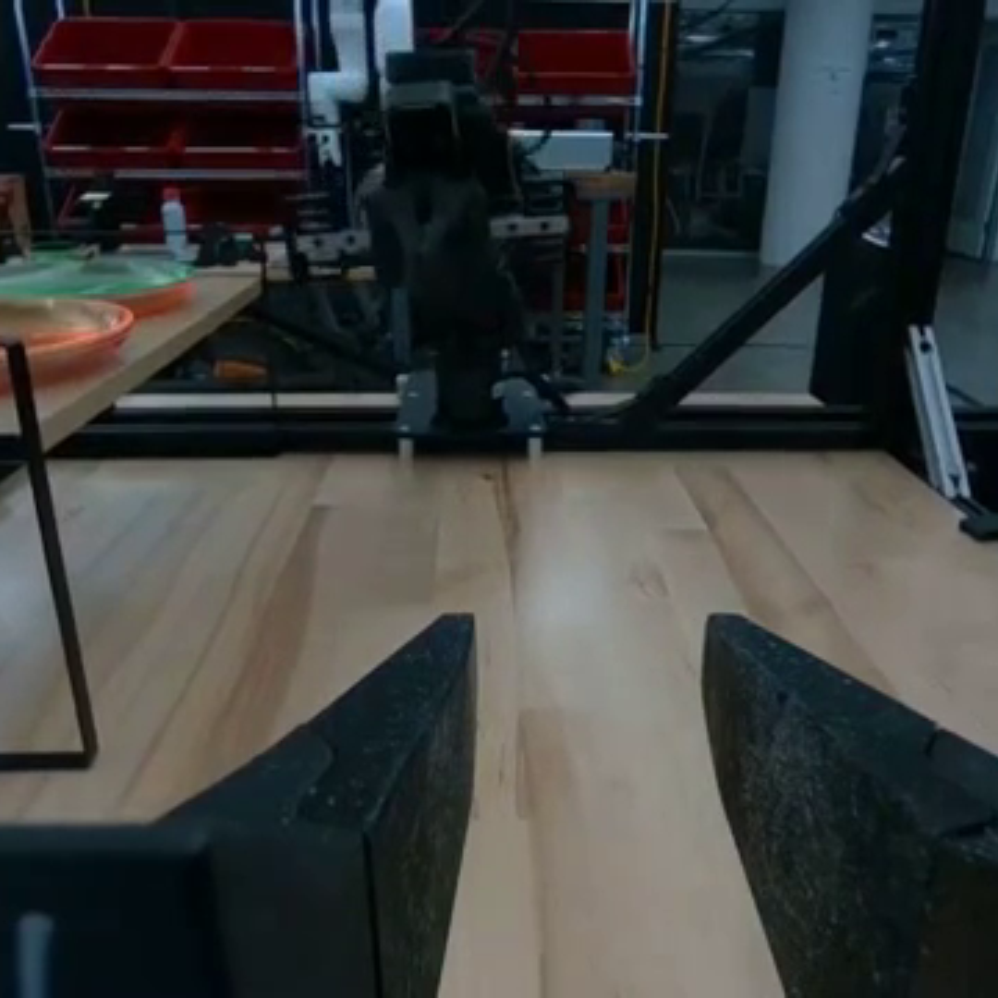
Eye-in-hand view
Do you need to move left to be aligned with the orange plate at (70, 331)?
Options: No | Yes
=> Yes
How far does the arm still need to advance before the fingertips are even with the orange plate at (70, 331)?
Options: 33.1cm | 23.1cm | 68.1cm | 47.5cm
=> 33.1cm
